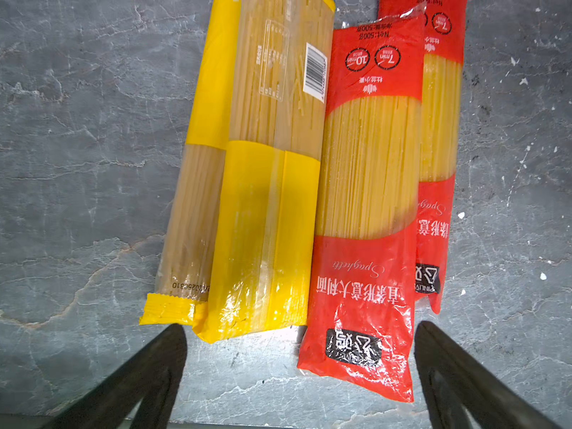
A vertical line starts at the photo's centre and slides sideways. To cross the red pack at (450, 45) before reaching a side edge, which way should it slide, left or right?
right
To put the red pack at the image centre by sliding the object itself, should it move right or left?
left
